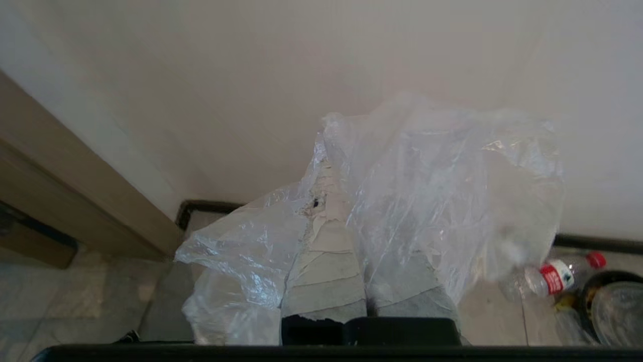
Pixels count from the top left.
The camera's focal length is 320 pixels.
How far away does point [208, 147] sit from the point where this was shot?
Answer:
63.6 centimetres
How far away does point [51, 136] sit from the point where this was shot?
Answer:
48.6 centimetres
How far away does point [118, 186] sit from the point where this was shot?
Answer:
62.2 centimetres
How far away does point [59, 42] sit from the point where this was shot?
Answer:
46.3 centimetres
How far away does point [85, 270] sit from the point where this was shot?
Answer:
80.7 centimetres
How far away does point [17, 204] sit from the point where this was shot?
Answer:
59.1 centimetres
